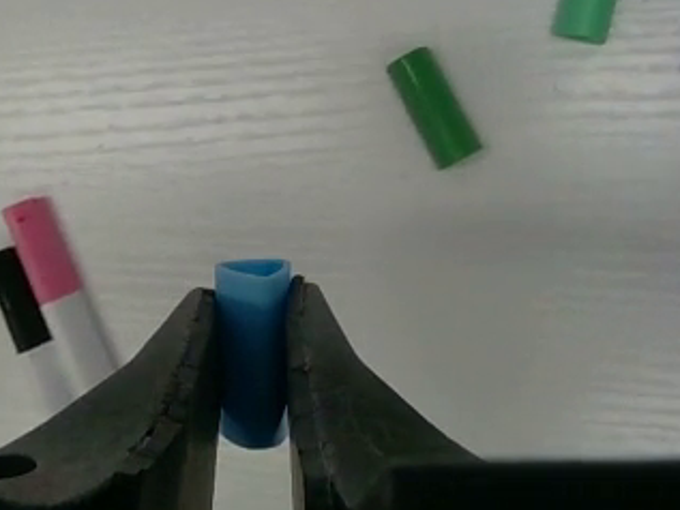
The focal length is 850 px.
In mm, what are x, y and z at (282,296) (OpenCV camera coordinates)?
(-9, 6, 132)

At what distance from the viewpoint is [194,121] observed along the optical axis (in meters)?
0.231

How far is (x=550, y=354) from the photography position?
0.736 ft

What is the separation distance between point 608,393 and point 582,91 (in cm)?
7.7

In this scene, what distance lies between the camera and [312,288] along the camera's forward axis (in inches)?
5.52

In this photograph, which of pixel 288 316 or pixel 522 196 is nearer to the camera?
pixel 288 316

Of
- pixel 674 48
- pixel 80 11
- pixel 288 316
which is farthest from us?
pixel 80 11

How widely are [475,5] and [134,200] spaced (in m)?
0.107

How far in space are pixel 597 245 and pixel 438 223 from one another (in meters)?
0.040

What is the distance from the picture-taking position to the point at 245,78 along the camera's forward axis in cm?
22.6

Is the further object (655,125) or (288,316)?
(655,125)

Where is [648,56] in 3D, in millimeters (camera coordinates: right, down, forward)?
(75, -48, 207)

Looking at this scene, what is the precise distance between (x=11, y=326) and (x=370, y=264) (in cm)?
11.0

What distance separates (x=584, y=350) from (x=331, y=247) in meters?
0.070

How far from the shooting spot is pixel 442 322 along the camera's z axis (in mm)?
228

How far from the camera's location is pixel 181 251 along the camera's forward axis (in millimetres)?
238

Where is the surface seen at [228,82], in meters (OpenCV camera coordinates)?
(-0.030, -0.047, 0.227)

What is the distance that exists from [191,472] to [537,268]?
14.1 cm

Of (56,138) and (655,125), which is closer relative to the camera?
(655,125)

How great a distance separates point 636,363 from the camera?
8.69 inches

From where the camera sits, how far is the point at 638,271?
216mm

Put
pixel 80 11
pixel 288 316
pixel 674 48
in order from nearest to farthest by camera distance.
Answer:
pixel 288 316 < pixel 674 48 < pixel 80 11

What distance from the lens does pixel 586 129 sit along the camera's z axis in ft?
0.697
